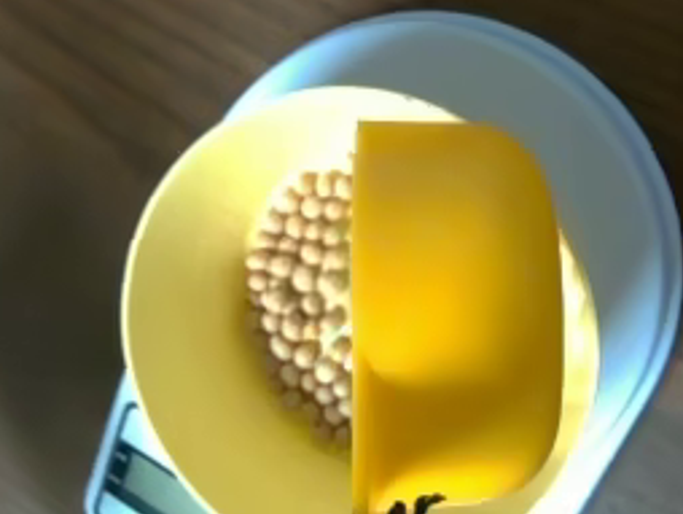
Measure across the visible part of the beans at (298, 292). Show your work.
Physical size ~ 6.5 cm
Opposite edges: (298, 173), (298, 394)
Size in pixels = 394 - 173 = 221 px
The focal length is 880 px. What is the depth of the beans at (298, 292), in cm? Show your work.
Distance = focal length * physical size / size in pixels = 880 * 6.5 / 221 = 25.9 cm
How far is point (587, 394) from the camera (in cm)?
18.9
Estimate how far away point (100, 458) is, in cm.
31.6
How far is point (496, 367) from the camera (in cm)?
10.5
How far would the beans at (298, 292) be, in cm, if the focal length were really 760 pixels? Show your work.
Distance = focal length * physical size / size in pixels = 760 * 6.5 / 221 = 22.4 cm
